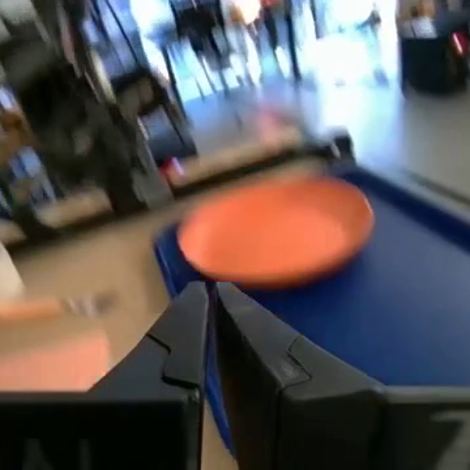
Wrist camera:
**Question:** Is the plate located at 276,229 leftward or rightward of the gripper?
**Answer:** right

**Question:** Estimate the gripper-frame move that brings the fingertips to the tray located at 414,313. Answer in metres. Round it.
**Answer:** right: 0.19 / down: 0.13 / forward: 0.21

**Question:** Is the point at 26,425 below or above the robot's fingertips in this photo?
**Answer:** below

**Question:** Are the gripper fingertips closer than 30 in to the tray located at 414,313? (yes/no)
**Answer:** yes

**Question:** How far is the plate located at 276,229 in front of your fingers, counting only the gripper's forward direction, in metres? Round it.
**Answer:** 0.36

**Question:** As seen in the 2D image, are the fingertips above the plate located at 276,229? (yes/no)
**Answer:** no

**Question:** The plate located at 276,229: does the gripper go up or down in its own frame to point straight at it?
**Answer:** down

